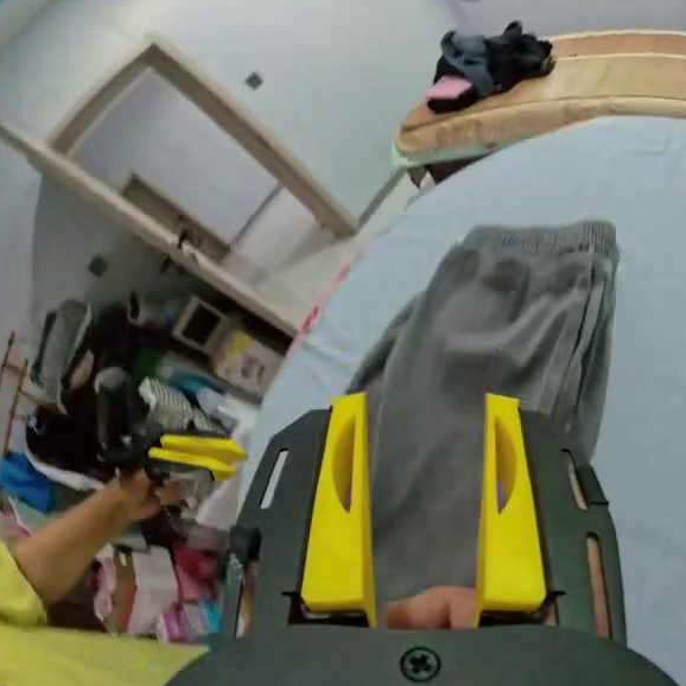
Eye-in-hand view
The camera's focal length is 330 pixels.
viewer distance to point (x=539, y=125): 69.0in
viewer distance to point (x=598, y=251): 18.9in
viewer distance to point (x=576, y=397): 14.8in
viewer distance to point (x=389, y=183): 143.9in
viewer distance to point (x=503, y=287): 22.0in
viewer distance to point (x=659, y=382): 13.0in
